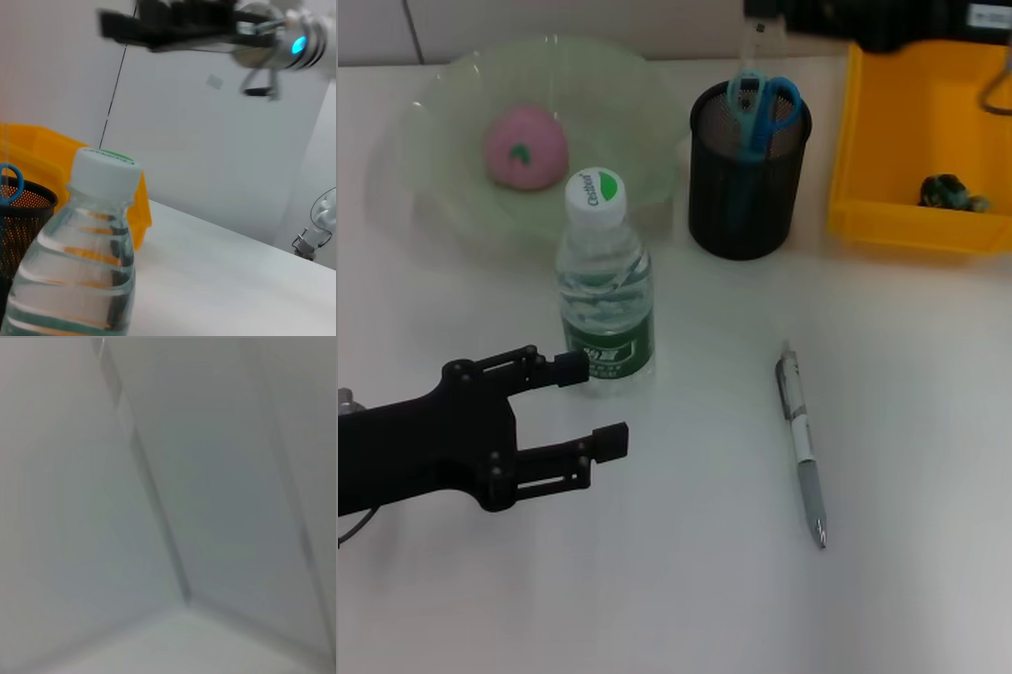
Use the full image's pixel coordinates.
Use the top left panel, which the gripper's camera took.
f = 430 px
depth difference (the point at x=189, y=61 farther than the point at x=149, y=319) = 43.2 cm.
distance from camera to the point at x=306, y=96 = 81.3 cm.
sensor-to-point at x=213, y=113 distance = 85.4 cm.
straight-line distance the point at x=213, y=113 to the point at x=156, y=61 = 15.8 cm.
